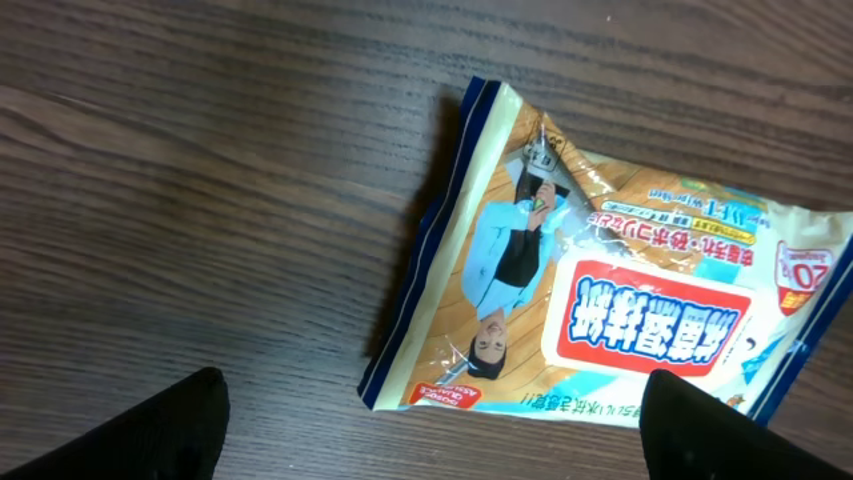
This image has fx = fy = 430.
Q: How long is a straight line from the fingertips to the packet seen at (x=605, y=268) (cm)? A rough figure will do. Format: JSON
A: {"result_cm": 10}
